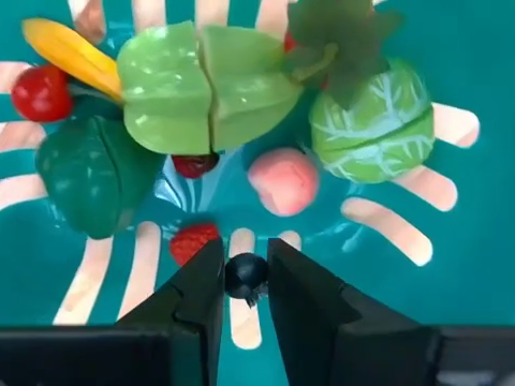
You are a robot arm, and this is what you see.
Prompt: If the wrist camera were rolled a half turn about its viewing axis before the shot, which side of the cabbage would the red strawberry at pixel (x=193, y=240) appear on, right or left?
Response: right

Prompt: To back off from the cabbage, should the gripper head left or right in the camera's view?
Response: left

Prompt: From the camera's view, which side of the gripper, left or right, is opposite the side the yellow banana is on?
Response: right

Prompt: Which side of the red strawberry at pixel (x=193, y=240), left or right in the camera view, faces away from the red cherry at pixel (x=41, y=93)?
Response: right

Prompt: Should a stitched panorama frame go on the right or left edge to reveal more space on the red cherry at pixel (x=41, y=93)'s side of the gripper?
Response: left

Prompt: Hit the yellow banana sideways toward the nearest side edge of the frame. Which way is that, right or left?
Response: left

